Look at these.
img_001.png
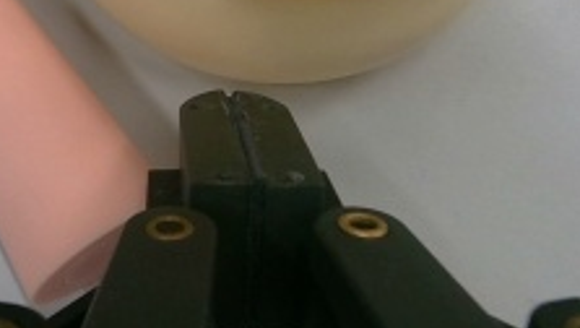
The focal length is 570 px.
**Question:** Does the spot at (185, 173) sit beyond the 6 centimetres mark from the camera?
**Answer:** yes

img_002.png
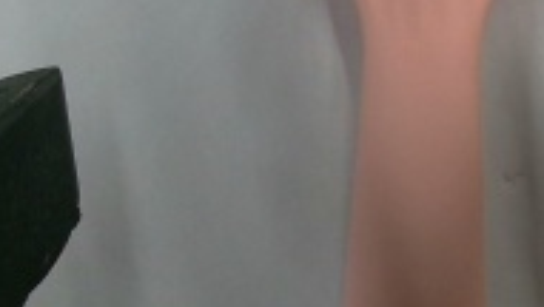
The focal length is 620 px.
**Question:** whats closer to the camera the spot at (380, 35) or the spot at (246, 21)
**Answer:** the spot at (380, 35)

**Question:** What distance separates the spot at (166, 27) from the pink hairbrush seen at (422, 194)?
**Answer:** 6.5 centimetres

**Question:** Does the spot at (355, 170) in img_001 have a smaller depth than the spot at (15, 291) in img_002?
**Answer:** no

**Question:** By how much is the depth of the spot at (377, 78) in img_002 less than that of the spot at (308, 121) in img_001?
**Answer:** 2.1 centimetres

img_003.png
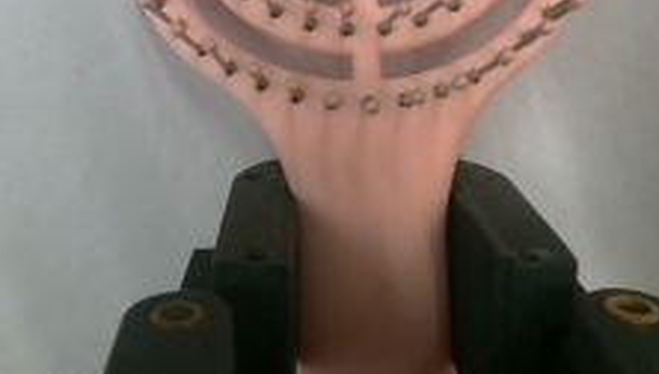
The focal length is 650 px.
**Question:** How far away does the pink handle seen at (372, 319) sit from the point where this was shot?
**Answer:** 8.6 centimetres

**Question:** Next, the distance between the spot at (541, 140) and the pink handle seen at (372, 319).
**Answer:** 4.5 centimetres

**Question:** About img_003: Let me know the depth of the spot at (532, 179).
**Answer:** 10.9 centimetres

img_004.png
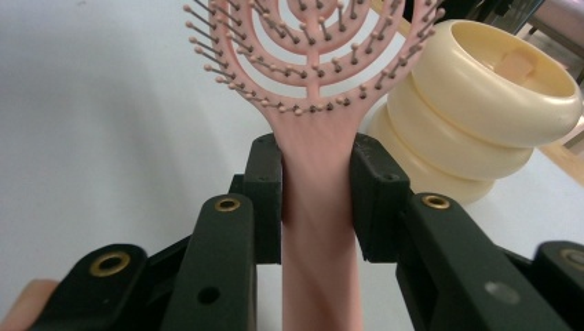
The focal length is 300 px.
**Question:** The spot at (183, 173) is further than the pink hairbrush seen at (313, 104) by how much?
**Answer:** 9.3 centimetres

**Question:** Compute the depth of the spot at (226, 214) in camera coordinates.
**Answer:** 7.0 centimetres

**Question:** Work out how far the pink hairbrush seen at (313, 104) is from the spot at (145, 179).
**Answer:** 12.8 centimetres

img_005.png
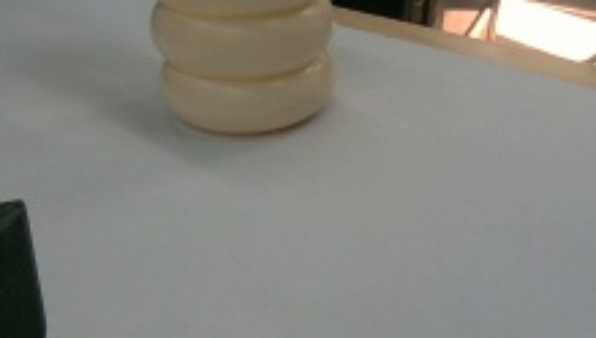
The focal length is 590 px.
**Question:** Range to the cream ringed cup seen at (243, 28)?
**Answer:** 30.4 centimetres

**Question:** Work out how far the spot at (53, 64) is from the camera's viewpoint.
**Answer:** 43.9 centimetres

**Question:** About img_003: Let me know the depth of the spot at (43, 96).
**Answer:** 10.7 centimetres

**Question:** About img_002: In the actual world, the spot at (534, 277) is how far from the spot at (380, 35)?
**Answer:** 6.3 centimetres

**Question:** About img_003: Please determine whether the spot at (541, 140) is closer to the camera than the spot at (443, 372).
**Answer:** no

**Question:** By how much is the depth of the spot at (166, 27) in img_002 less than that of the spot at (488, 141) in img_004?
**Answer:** 3.9 centimetres

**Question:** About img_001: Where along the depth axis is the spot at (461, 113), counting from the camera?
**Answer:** 13.6 centimetres

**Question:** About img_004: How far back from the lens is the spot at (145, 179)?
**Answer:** 17.7 centimetres

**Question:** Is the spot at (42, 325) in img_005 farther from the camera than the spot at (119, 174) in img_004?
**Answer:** no

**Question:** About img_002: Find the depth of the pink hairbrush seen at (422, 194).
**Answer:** 10.8 centimetres

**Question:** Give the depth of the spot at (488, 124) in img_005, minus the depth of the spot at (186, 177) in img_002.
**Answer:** 20.6 centimetres

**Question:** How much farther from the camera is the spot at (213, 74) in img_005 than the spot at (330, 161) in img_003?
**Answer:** 23.1 centimetres

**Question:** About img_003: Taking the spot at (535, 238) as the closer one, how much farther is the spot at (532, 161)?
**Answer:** 3.2 centimetres

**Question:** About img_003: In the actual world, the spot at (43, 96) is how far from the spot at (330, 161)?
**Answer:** 5.3 centimetres

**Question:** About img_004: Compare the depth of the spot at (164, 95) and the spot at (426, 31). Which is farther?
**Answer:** the spot at (164, 95)

